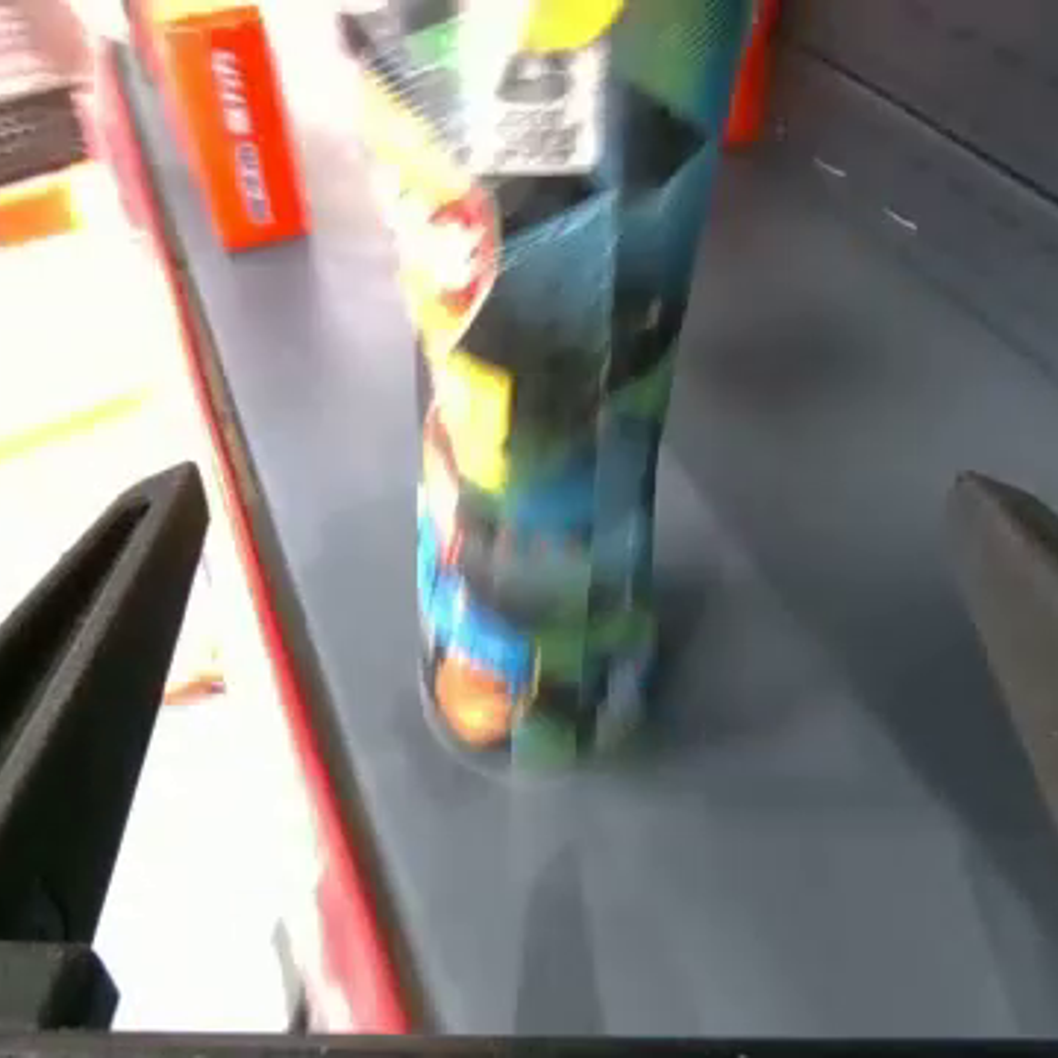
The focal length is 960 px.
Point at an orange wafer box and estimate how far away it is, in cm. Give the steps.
Pixel: (218, 145)
Edge pixels: (183, 129), (283, 104)
Size in pixels = √((283 − 183)² + (129 − 104)²) = 103 px
Actual size ≈ 4.2 cm
Distance from the camera = focal length × actual size ÷ size in pixels = 960 × 4.2 ÷ 103 = 39.1 cm
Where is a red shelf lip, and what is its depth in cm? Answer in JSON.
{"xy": [371, 983], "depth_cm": 21.0}
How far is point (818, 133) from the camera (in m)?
0.456
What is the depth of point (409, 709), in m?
0.265
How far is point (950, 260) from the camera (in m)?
0.407
